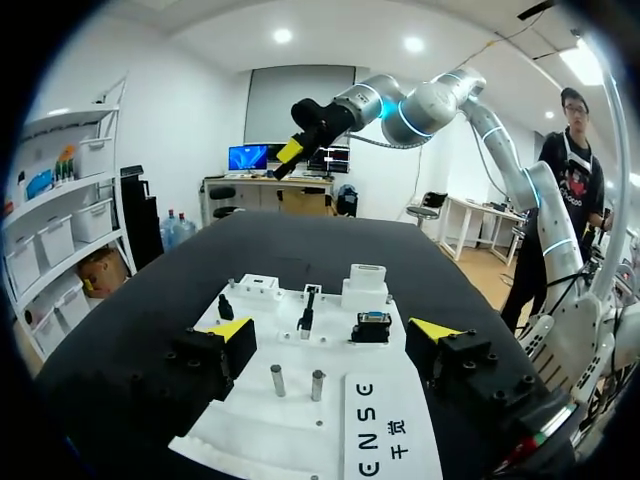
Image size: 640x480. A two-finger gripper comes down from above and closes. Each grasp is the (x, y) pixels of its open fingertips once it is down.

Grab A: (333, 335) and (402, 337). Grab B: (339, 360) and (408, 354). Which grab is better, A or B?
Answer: A

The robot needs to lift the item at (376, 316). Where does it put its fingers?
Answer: [[335, 339], [399, 333]]

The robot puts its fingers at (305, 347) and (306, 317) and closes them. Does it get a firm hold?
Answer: No

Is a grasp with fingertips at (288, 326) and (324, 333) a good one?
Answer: Yes

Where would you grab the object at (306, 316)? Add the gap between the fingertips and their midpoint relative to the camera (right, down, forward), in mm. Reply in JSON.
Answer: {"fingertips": [[288, 320], [332, 328]], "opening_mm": 51, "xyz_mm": [-22, 90, 224]}

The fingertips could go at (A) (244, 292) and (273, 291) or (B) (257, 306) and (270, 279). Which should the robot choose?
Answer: B

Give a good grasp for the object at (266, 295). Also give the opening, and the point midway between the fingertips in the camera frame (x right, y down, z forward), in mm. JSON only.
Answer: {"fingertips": [[233, 292], [285, 291]], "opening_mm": 76, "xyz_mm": [-100, 68, 281]}

